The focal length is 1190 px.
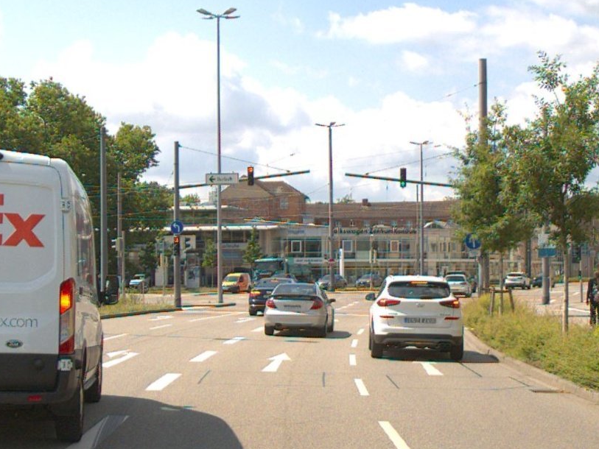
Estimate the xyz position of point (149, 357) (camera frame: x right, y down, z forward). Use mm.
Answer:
(-2921, 2464, 22908)

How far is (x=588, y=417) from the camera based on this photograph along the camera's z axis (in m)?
13.9

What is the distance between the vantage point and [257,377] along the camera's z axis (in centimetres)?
1865

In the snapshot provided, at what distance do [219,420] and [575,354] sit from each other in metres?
7.11

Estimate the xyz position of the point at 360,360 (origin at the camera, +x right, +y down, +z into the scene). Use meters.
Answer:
(1.19, 2.54, 23.34)

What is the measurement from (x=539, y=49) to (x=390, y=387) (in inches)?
307

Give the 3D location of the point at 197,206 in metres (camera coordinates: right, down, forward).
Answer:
(-4.61, -0.77, 53.66)

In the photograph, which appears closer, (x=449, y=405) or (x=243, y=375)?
(x=449, y=405)

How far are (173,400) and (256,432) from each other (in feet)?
10.7

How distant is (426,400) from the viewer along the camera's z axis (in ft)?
51.2

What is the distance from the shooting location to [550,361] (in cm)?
1854

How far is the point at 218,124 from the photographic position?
61.7 metres

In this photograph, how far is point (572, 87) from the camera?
74.9ft

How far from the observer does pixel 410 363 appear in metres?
22.2

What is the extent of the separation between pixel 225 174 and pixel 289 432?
42276 millimetres

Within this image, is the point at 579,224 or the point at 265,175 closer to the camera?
the point at 579,224

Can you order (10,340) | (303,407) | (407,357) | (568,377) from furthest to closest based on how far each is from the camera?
(407,357) → (568,377) → (303,407) → (10,340)

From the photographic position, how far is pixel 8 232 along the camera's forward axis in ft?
32.2

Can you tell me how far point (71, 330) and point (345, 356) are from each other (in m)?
14.6

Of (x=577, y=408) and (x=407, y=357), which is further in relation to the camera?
(x=407, y=357)

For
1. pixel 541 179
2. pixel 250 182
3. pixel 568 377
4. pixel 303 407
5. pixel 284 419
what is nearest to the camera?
pixel 284 419

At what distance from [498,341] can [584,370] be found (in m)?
9.90

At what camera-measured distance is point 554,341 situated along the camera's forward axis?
20.8 m
